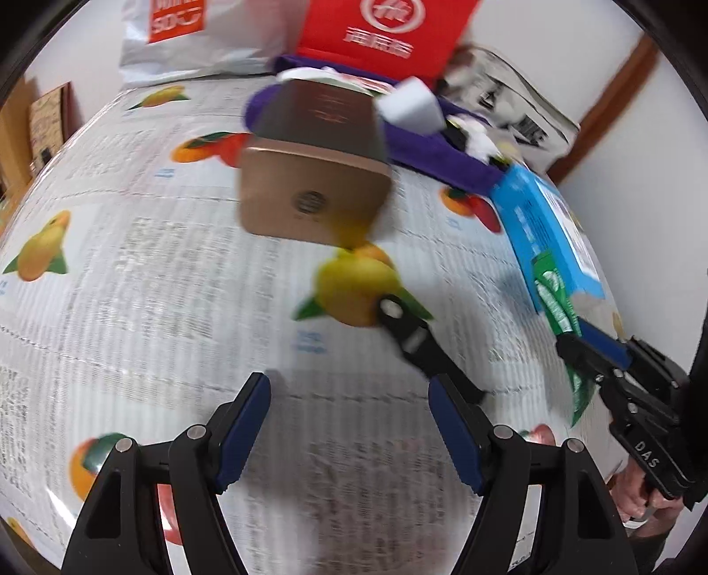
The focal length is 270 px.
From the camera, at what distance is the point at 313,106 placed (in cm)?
13.2

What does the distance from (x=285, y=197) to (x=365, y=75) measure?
12.78 inches

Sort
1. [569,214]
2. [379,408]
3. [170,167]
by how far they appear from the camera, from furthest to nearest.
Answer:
[569,214], [170,167], [379,408]

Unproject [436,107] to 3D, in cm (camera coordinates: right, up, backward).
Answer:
(7.9, 18.4, -19.2)

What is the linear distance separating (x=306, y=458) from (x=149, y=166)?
23.3cm

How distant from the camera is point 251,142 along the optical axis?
106mm

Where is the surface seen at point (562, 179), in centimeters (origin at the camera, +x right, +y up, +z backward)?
(61.5, 36.9, -54.4)

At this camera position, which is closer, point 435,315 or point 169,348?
point 169,348

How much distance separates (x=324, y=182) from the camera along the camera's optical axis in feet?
0.41

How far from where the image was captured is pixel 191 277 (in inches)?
5.10

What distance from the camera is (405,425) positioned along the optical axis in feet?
0.43

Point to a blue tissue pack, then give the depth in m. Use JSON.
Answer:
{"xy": [544, 221], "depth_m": 0.196}

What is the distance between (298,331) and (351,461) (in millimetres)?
71

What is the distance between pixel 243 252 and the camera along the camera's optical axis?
14.6 centimetres

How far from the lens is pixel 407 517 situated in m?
0.11

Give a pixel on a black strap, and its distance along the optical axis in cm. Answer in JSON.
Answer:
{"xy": [411, 340], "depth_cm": 15.5}

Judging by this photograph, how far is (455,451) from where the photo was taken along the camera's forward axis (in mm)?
79

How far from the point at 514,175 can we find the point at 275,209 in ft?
0.81

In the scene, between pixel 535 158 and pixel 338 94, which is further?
pixel 535 158
